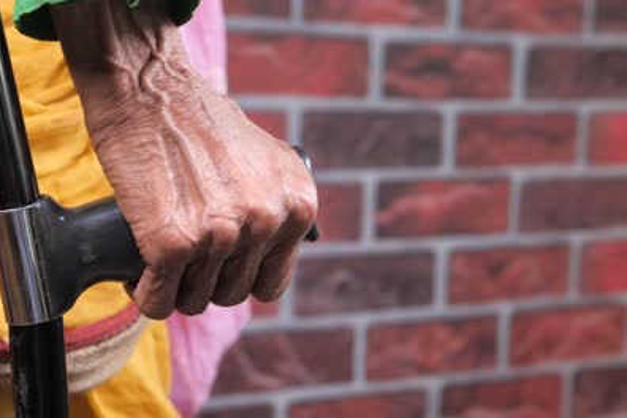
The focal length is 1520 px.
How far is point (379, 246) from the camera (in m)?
2.31
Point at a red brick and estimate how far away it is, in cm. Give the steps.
Pixel: (298, 65)
Edge pixels: (228, 60), (366, 68)
Span in pixels = √((366 − 228)² + (68 − 60)²) = 138 px
True span ≈ 20.0 cm
Depth = focal length × true span / span in pixels = 1520 × 20.0 / 138 = 220.3 cm
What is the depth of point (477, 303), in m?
2.40
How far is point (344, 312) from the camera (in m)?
2.31
